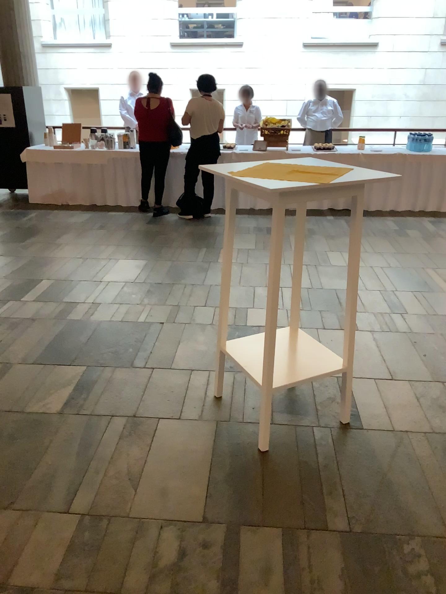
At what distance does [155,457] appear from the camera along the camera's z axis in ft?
7.11

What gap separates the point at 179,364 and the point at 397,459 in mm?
1288

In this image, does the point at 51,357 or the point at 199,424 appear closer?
the point at 199,424

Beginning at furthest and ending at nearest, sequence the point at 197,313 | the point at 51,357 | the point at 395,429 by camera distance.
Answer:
the point at 197,313 > the point at 51,357 > the point at 395,429

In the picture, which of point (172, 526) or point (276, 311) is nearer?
point (172, 526)

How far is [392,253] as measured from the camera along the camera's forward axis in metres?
4.84

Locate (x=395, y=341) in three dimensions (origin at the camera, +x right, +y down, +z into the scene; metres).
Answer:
(1.09, 0.29, 3.14)

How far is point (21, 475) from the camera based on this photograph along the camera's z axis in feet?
6.74

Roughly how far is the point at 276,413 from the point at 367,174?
1214 millimetres

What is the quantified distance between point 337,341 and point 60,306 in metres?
2.01

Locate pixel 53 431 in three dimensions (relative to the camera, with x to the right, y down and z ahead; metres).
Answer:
(-0.80, 0.64, 2.31)

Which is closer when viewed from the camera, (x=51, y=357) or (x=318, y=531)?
(x=318, y=531)

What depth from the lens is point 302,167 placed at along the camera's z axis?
2.08m

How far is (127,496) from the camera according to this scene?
76.7 inches

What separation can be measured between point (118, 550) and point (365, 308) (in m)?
2.47

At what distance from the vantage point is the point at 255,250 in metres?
4.78

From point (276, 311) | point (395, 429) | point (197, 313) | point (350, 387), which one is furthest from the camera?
point (197, 313)

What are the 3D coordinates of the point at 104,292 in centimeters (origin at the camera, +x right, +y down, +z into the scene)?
(-94, -2, 390)

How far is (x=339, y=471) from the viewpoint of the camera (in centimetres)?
209

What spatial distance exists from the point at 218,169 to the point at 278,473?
131cm

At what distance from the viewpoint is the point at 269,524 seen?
1823 mm

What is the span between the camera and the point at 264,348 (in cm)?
204

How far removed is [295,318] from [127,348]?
115 cm
